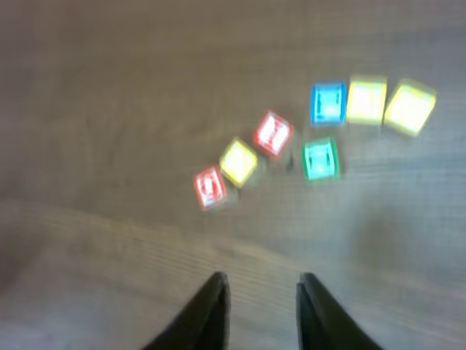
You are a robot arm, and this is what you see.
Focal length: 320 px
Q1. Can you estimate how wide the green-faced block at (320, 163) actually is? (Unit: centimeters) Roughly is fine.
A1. 3 cm

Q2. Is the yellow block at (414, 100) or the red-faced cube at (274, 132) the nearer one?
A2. The yellow block

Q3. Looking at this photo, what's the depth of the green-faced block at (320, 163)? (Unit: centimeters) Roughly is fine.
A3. 27 cm

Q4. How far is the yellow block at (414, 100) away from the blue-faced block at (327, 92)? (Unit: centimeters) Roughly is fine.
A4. 7 cm

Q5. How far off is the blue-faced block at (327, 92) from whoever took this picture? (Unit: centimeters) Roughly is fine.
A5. 27 cm

